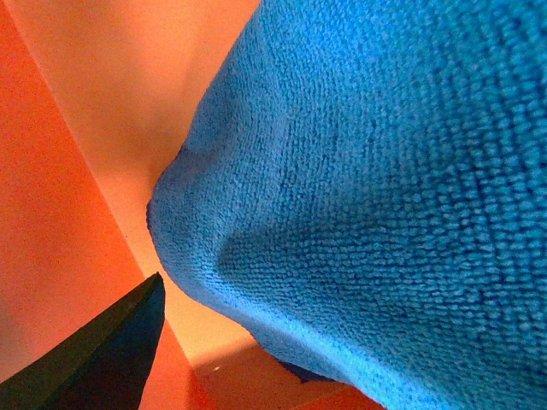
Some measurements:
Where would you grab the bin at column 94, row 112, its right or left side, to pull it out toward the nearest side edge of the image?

left

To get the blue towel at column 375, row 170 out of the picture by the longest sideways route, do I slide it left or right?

left

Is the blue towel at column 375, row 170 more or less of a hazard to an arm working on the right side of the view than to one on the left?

more

